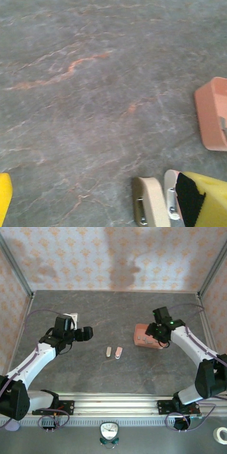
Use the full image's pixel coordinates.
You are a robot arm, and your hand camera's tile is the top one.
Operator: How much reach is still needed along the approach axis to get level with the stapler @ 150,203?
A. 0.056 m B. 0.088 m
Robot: B. 0.088 m
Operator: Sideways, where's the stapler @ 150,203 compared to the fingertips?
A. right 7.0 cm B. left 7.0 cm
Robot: A. right 7.0 cm
